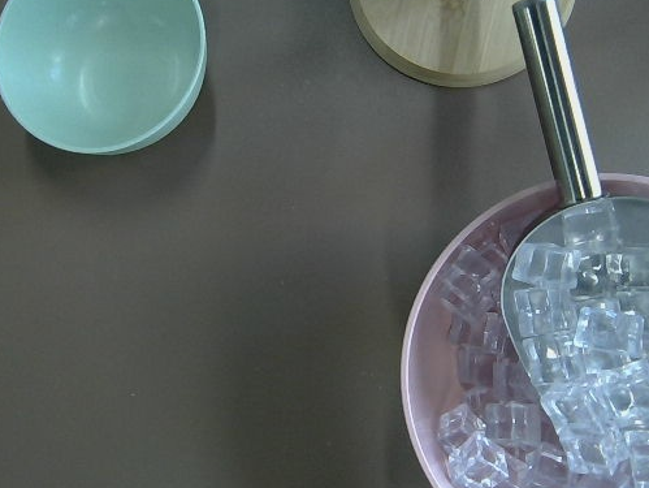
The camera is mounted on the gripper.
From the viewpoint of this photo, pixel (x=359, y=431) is 0.389m away.
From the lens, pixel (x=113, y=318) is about 0.406m away.
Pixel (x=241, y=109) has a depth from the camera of 0.416m.
